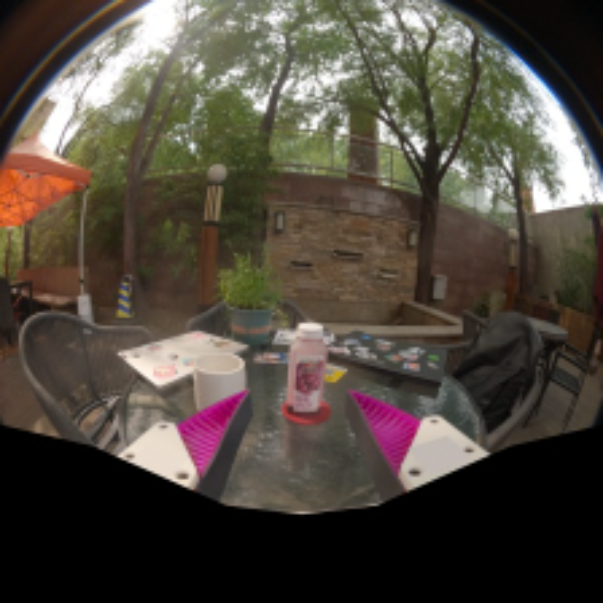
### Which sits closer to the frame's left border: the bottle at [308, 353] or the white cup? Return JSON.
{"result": "the white cup"}

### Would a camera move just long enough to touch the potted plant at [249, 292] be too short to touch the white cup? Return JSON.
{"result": "no"}

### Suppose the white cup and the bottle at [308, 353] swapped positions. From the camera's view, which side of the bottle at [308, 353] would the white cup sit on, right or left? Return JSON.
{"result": "right"}

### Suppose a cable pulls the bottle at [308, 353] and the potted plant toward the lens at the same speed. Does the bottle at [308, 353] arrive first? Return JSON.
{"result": "yes"}

